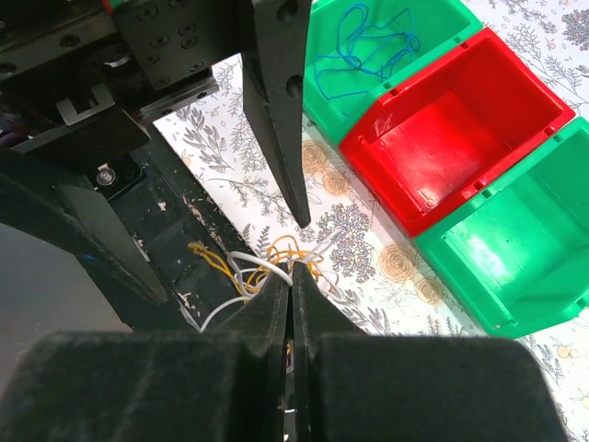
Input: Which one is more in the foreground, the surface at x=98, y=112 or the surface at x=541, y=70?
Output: Comparing the surface at x=98, y=112 and the surface at x=541, y=70, the smaller distance from the camera belongs to the surface at x=98, y=112.
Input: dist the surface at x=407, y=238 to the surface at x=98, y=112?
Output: A straight line from the surface at x=407, y=238 to the surface at x=98, y=112 would be 31.1 centimeters long.
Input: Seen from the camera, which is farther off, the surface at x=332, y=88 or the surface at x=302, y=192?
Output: Comparing the surface at x=302, y=192 and the surface at x=332, y=88, the more distant object is the surface at x=332, y=88.
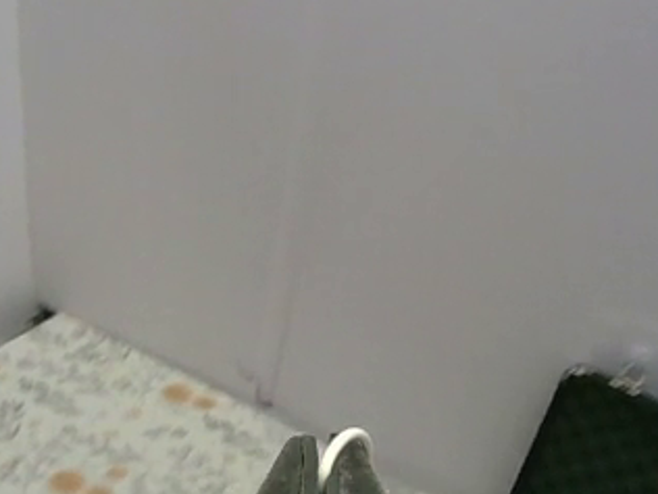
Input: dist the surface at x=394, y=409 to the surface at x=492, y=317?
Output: A straight line from the surface at x=394, y=409 to the surface at x=492, y=317 would be 17.8 centimeters long.
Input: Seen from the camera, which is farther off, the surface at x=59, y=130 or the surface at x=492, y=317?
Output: Comparing the surface at x=492, y=317 and the surface at x=59, y=130, the more distant object is the surface at x=59, y=130.
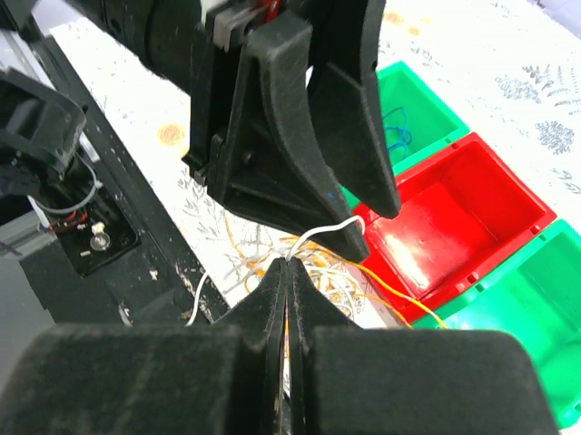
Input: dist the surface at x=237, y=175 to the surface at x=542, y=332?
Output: A straight line from the surface at x=237, y=175 to the surface at x=542, y=332 would be 38.6 centimeters long.
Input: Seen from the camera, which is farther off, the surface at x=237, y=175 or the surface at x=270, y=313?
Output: Comparing the surface at x=270, y=313 and the surface at x=237, y=175, the more distant object is the surface at x=237, y=175.
